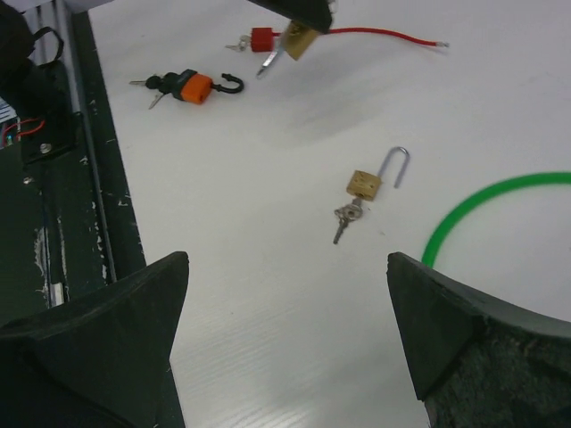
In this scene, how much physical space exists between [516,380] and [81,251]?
1.391 ft

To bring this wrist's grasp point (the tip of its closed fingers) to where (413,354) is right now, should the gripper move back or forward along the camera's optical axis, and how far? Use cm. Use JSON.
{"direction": "back", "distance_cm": 3.1}

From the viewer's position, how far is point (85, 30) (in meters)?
0.600

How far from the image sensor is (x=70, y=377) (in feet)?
0.231

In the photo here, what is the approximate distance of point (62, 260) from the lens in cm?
38.5

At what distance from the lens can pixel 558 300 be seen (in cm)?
30.5

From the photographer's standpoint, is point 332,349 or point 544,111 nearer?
point 332,349

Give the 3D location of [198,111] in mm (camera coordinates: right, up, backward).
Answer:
(-122, 144, -470)

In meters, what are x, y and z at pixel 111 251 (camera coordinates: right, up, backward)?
(-0.200, -0.037, -0.394)

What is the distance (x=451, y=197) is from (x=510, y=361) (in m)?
0.328

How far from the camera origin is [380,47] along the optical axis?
48.6cm

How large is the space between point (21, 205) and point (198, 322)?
28.3cm

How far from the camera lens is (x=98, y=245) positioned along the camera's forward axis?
1.276 feet

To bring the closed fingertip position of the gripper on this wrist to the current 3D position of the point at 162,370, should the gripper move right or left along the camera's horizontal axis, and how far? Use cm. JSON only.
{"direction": "left", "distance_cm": 4.3}

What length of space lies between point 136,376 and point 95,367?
2.4 centimetres

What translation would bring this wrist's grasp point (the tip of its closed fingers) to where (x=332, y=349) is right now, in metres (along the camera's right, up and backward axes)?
(0.039, -0.098, -0.159)

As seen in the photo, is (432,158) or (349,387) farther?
(432,158)

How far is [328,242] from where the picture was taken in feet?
1.174

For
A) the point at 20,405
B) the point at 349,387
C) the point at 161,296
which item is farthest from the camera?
the point at 349,387

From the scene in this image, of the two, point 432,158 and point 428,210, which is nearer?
point 428,210

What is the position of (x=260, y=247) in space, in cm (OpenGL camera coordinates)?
(-2.9, -3.0, -36.4)

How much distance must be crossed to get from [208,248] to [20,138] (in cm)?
33.3

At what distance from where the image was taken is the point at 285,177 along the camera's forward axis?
0.401m

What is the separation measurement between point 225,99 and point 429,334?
1.437 feet

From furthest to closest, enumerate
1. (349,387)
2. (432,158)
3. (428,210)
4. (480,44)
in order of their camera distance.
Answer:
(480,44)
(432,158)
(428,210)
(349,387)

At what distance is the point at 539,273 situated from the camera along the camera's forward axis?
31.8cm

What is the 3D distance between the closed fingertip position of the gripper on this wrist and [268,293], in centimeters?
19.9
